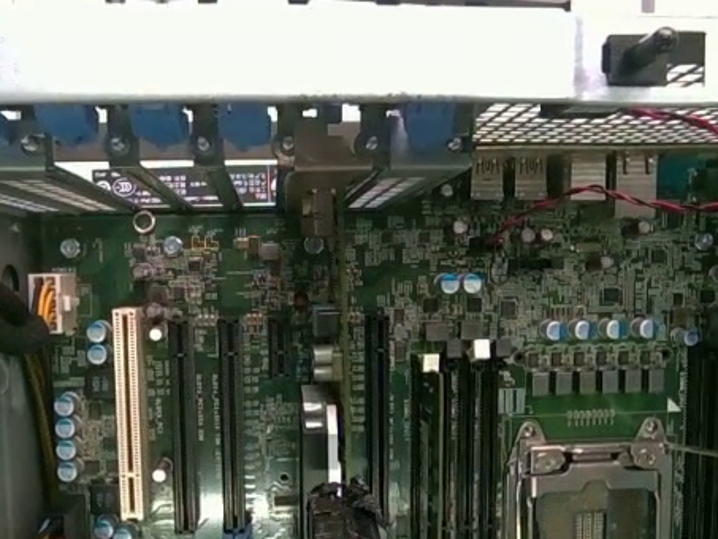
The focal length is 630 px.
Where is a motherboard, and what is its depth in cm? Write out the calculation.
Position in the image: (507, 378)
Endpoints: (52, 360), (716, 393)
Span in pixels = √((716 - 52)² + (393 - 360)²) = 665 px
Physical span ≈ 28.7 cm
Distance from the camera = focal length × physical span / span in pixels = 630 × 28.7 / 665 = 27.2 cm
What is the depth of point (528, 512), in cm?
27.2
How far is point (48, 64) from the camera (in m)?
0.106
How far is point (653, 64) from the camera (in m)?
0.114
